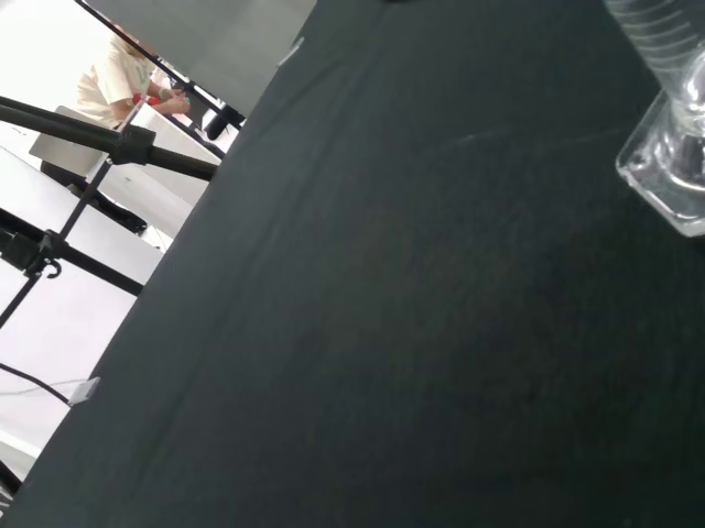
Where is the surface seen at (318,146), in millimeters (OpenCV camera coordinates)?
(-23, -74, 418)

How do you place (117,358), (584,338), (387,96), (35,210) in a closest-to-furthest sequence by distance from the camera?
(584,338) < (387,96) < (117,358) < (35,210)

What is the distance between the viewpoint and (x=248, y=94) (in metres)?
2.513

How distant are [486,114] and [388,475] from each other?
14.5 centimetres

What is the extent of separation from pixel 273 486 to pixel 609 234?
5.01 inches

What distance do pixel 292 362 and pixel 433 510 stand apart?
115 millimetres

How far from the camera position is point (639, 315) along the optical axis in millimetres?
141

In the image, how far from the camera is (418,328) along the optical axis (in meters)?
0.204

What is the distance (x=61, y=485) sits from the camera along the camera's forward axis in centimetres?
40.8

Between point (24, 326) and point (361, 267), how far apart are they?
206.2cm

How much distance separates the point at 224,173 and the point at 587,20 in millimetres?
430

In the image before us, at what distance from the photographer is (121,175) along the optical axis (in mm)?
2649

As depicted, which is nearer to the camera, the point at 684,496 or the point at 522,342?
the point at 684,496

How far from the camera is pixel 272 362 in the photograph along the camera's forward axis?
274mm

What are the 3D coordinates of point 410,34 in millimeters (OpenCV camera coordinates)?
(33, -139, 408)

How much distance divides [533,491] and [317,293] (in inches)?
6.21

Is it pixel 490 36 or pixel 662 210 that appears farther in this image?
pixel 490 36

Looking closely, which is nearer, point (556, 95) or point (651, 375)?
point (651, 375)

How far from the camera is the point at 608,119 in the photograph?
0.192 metres

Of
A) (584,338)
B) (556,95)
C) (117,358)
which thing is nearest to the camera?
(584,338)

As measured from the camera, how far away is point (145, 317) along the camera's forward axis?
0.508 m

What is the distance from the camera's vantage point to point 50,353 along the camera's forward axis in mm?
2065

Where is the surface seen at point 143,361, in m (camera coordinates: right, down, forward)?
(-0.136, 0.062, 0.433)
